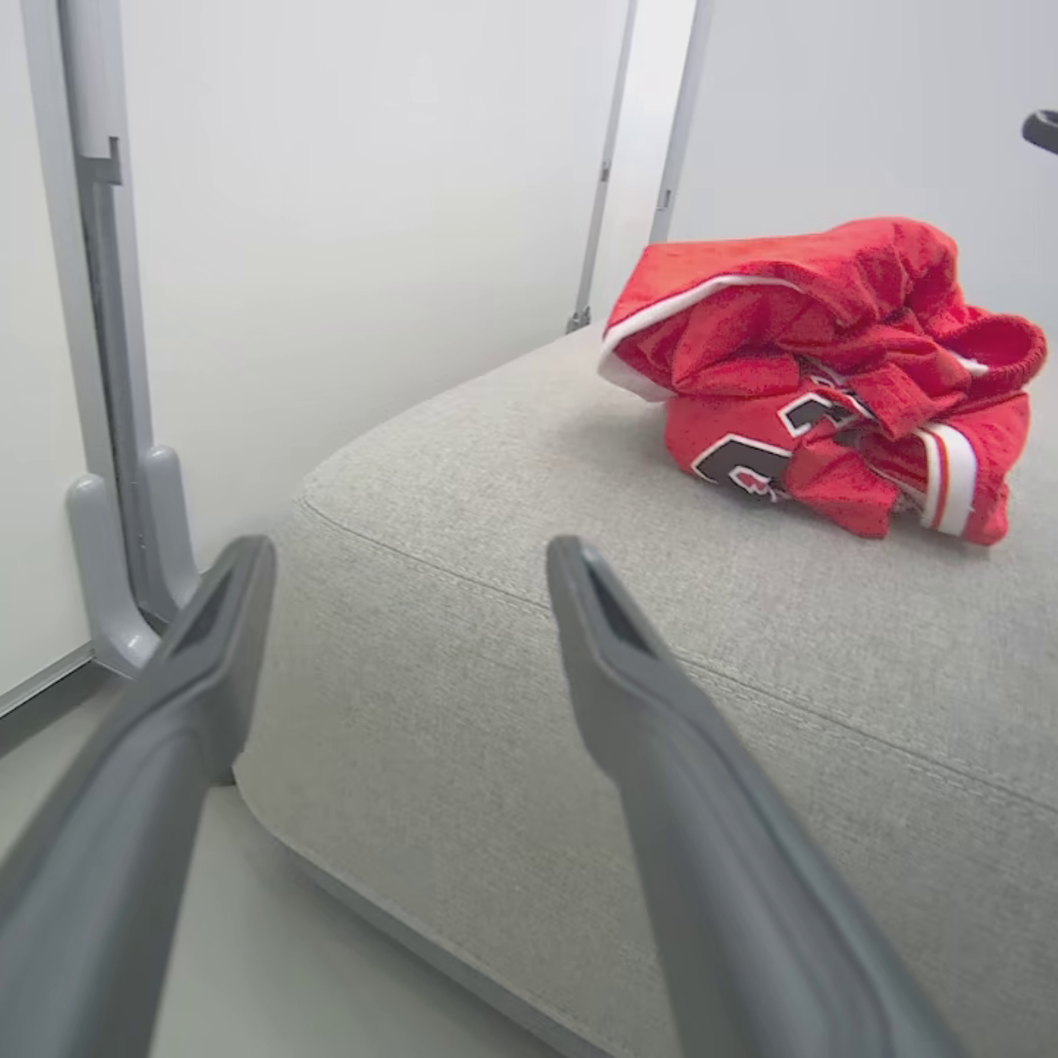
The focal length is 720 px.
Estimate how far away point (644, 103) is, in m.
1.298
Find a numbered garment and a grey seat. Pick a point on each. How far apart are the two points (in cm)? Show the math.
Numbered garment: at (839, 379), depth ~ 33.7 cm
Grey seat: at (1049, 717), depth ~ 25.4 cm
Difference in the image plane ~ 14.1 cm
Depth difference = 33.7 - 25.4 = 8.3 cm
Total distance = sqrt(difference in the image plane**2 + depth difference**2) = sqrt(14.1**2 + 8.3**2) = 16.4 cm
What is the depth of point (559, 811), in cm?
31.6
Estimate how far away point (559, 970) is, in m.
0.349
